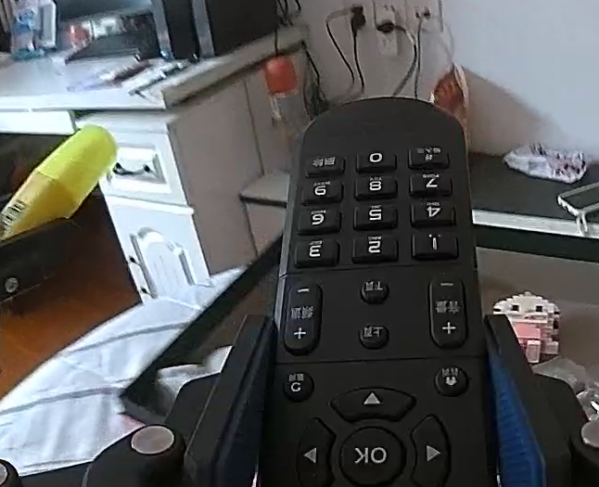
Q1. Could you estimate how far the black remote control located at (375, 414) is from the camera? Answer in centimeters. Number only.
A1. 9.8

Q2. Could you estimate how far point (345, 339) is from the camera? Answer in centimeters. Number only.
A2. 11.0

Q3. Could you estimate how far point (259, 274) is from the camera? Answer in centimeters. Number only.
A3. 40.2

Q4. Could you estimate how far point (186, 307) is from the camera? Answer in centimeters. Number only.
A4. 45.4

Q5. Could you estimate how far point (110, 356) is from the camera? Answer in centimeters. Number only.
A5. 41.0

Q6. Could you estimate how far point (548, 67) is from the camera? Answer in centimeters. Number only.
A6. 113.2

